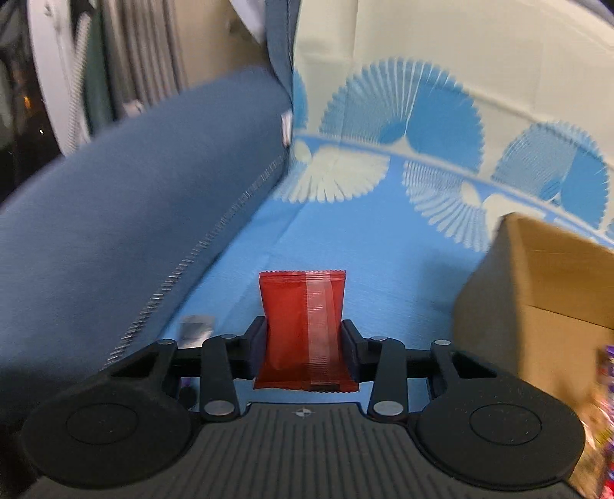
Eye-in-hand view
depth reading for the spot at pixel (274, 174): 44.3 centimetres.
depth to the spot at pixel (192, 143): 27.7 centimetres.
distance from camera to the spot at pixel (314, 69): 39.7 centimetres.
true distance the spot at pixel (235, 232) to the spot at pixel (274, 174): 12.7 centimetres.
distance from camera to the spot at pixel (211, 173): 30.0 centimetres.
